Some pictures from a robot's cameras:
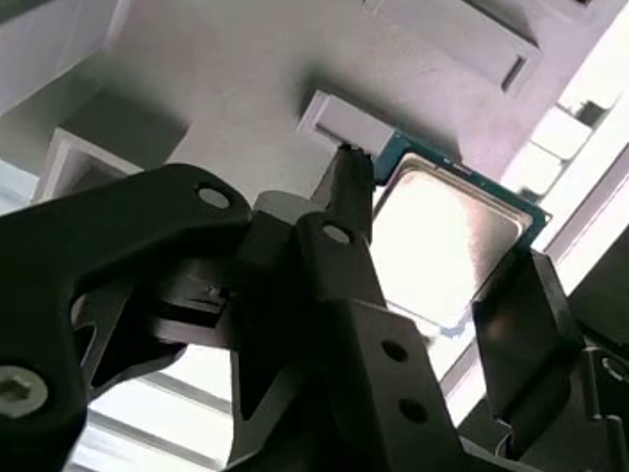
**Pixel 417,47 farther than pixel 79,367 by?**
0.162 m

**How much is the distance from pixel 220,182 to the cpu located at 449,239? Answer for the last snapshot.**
0.053 m

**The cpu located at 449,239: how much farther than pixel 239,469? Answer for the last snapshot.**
0.073 m

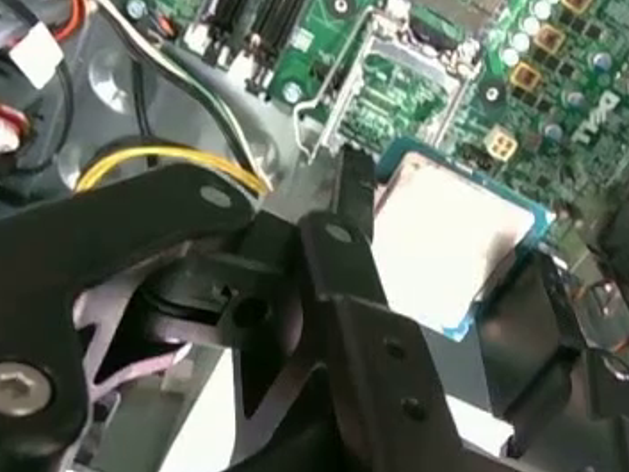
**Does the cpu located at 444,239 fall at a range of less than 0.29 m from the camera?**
yes

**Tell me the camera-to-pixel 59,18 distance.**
0.284 m

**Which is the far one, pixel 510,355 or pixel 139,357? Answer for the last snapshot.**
pixel 510,355

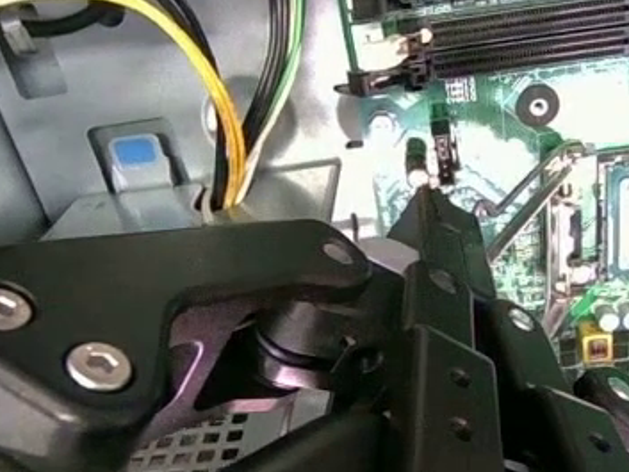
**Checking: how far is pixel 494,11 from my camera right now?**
0.178 m

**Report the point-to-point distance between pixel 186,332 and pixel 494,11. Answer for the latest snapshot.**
0.125 m

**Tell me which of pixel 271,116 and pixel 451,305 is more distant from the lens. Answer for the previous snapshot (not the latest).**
pixel 271,116

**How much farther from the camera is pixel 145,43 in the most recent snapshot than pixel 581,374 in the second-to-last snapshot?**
0.095 m

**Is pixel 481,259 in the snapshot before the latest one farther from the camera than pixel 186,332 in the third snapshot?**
yes

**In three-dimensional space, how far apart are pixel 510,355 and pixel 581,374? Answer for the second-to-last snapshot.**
0.024 m

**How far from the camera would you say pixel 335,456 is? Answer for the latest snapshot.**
0.080 m

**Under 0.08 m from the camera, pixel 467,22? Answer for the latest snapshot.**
no

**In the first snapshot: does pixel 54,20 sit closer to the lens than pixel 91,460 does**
yes

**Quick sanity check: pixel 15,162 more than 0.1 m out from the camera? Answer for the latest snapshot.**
yes

